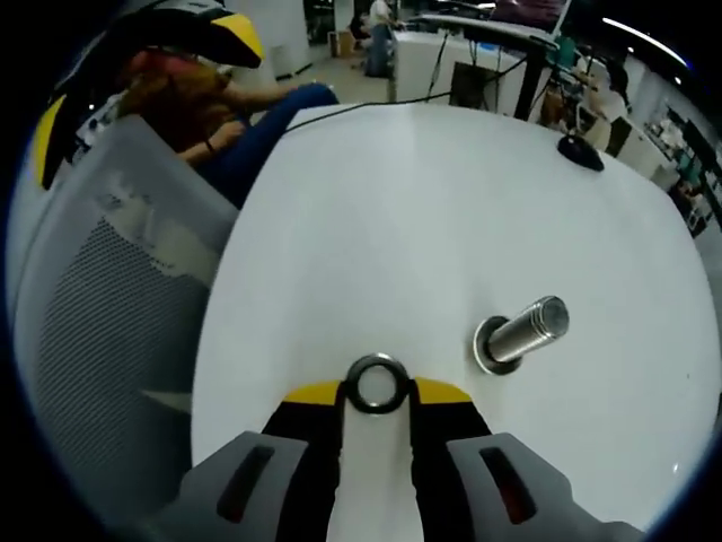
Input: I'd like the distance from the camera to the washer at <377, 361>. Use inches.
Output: 5.1 inches or so.
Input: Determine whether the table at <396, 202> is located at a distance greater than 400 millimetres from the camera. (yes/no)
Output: No
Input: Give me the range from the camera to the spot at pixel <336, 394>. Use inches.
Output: That's 3.6 inches.
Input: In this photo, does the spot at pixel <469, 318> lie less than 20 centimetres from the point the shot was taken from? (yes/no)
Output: Yes
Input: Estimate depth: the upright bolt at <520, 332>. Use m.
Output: Somewhere near 0.089 metres.
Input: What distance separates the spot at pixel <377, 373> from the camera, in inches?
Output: Roughly 5.2 inches from the viewpoint.
